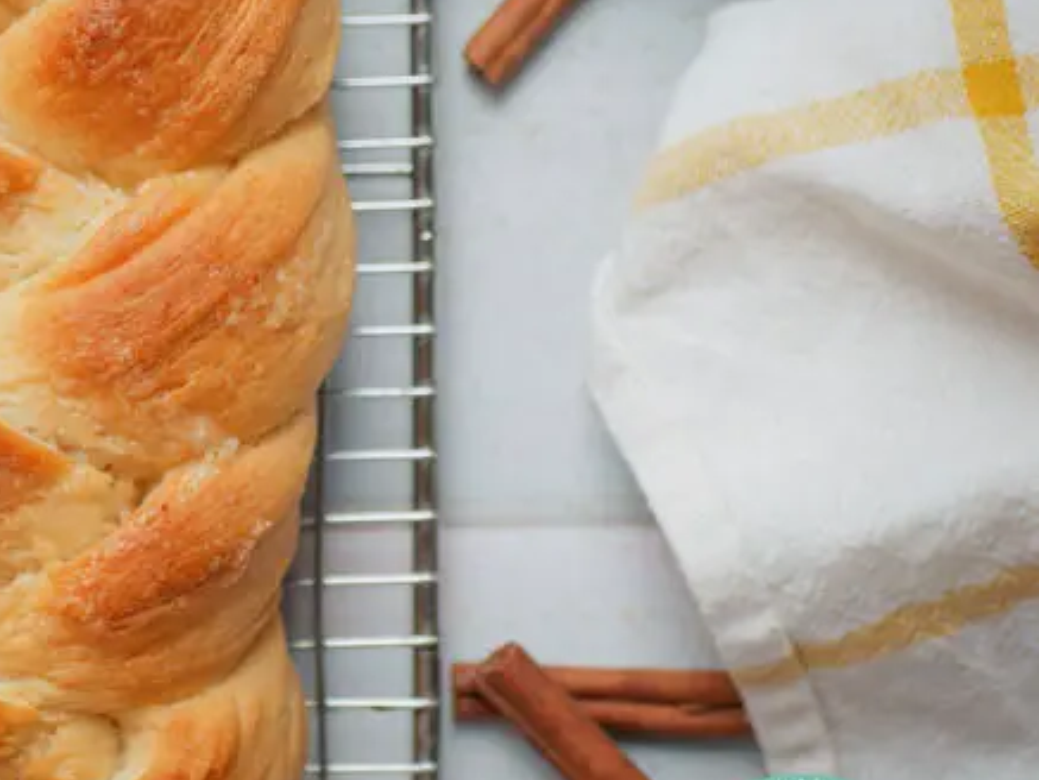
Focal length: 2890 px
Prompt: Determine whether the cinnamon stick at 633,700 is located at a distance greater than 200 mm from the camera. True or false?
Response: true

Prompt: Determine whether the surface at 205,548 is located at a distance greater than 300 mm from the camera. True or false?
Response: true

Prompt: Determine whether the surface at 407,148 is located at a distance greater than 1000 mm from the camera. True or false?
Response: false

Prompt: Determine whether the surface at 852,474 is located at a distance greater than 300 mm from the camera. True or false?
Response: true

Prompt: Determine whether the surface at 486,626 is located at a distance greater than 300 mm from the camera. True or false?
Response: true

